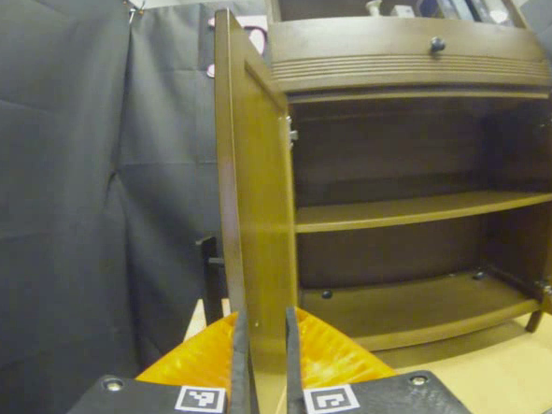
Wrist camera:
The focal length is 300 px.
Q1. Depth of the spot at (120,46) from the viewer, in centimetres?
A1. 93 centimetres

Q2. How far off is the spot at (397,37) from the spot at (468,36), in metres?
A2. 0.16 metres

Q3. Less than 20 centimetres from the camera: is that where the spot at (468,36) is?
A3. Nope

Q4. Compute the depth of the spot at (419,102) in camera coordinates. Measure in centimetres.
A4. 50 centimetres

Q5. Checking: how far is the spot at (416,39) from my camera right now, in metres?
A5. 0.41 metres

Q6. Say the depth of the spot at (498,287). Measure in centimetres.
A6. 63 centimetres

